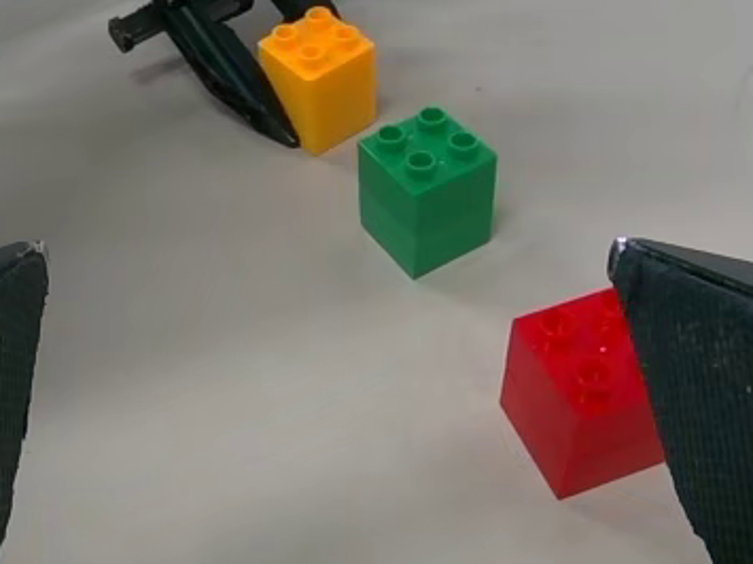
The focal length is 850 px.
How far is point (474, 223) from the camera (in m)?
0.26
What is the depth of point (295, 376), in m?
0.24
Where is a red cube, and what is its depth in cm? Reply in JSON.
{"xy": [584, 393], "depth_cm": 18.6}
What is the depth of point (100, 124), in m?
0.34
